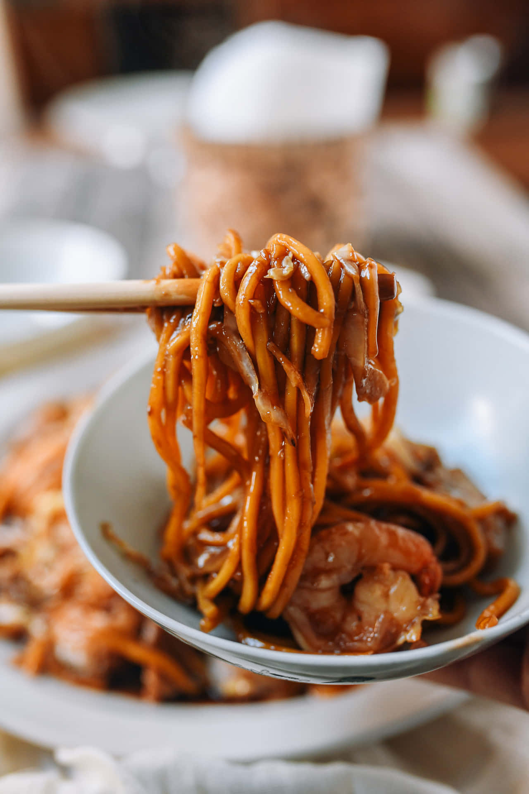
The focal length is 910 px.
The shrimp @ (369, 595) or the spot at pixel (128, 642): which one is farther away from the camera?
The spot at pixel (128, 642)
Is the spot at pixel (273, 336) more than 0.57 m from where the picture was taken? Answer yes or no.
No
